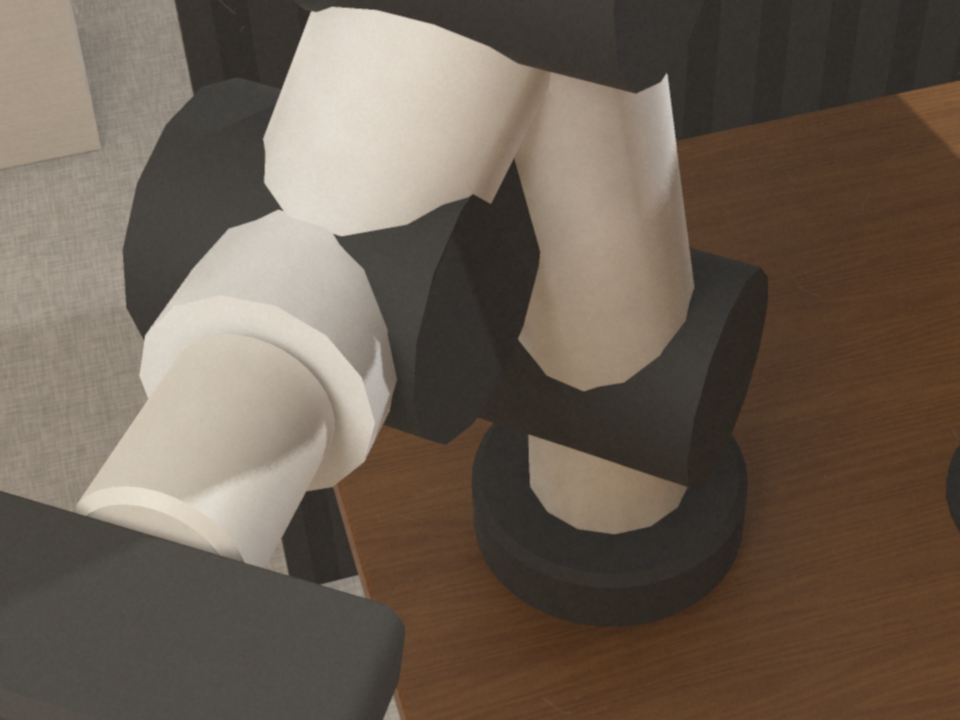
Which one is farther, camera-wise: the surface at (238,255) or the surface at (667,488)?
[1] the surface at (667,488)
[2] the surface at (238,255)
[1]
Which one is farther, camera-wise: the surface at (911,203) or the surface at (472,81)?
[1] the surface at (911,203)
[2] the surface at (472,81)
[1]
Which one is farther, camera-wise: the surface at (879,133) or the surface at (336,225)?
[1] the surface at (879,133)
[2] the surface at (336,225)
[1]
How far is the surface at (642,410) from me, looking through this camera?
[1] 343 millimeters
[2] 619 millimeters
[2]
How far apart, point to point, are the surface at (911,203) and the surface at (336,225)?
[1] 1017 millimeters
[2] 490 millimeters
[2]
